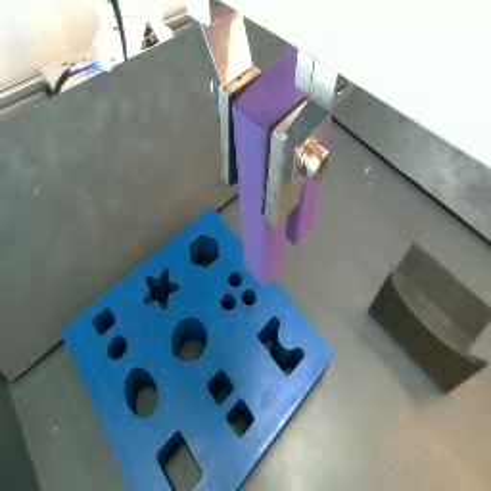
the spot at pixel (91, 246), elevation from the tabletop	5.4cm.
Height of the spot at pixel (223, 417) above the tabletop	5.0cm.
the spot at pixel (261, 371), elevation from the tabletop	4.9cm.
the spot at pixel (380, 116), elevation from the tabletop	3.7cm.
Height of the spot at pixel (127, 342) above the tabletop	4.9cm.
